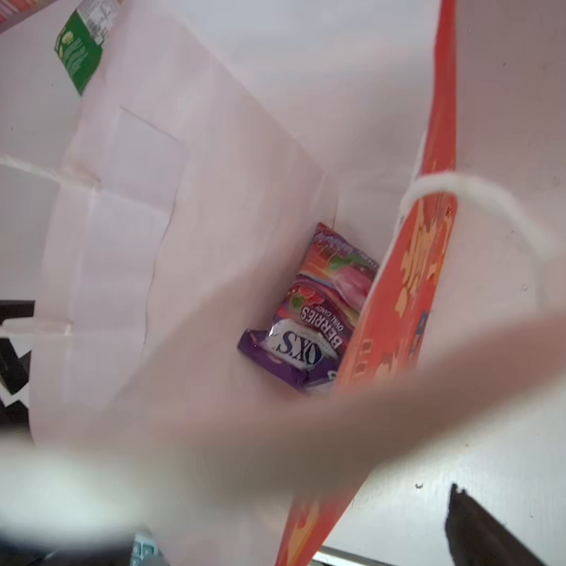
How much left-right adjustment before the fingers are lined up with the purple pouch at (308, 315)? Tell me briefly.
Something like 0.9 inches right.
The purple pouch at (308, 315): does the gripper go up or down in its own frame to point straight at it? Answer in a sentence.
Shift down.
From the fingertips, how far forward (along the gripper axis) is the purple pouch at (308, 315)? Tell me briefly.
7.7 inches more.
